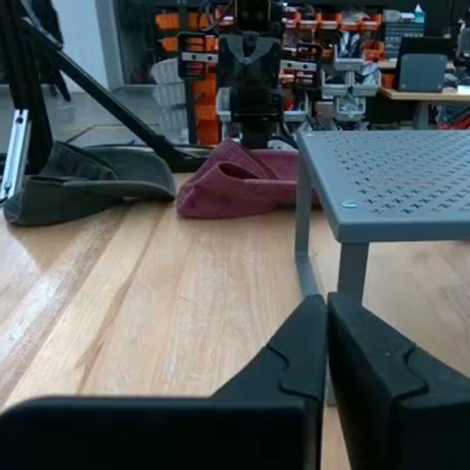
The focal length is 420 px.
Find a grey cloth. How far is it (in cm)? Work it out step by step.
Position in the image: (140, 176)
Edges: (20, 190), (164, 161)
Span in pixels = √((164 - 20)² + (190 - 161)²) = 147 px
Real span ≈ 20.6 cm
Distance = focal length · real span / span in pixels = 420 · 20.6 / 147 = 58.9 cm
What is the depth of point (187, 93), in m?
3.036
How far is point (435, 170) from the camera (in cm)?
30.2
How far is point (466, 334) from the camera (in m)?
0.358
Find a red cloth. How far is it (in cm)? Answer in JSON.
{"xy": [242, 184], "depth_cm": 55.8}
